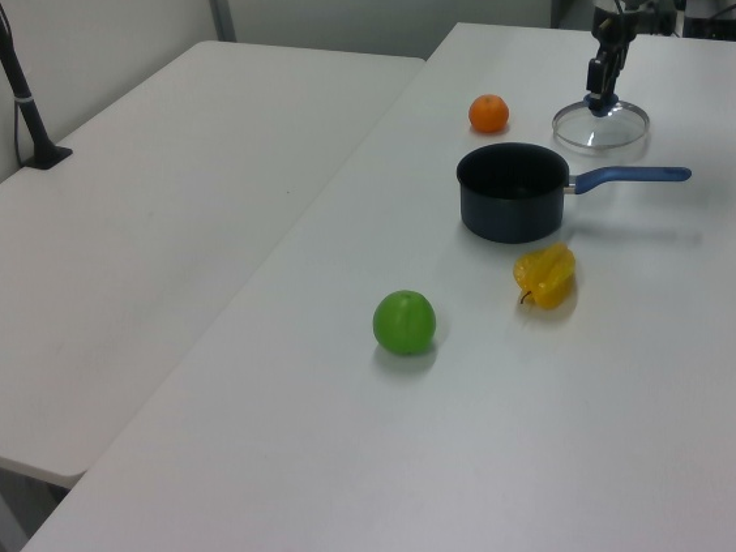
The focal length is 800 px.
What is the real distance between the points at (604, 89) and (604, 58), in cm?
5.8
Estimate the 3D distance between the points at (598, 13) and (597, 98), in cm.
14.4
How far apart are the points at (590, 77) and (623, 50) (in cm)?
8.3
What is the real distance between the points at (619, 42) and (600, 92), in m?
0.09
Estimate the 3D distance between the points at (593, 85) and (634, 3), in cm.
20.9
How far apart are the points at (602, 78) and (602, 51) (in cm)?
4.7
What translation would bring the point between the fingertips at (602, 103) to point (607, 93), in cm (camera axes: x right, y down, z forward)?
1.3, -2.1, 1.5
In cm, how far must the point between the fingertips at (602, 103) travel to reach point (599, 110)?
3.5
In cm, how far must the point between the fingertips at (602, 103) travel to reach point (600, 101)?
4.1
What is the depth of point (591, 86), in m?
1.35
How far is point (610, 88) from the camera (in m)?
1.42
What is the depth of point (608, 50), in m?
1.32
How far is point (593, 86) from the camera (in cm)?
134.5
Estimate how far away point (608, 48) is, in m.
1.32
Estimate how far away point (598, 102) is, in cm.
137.1
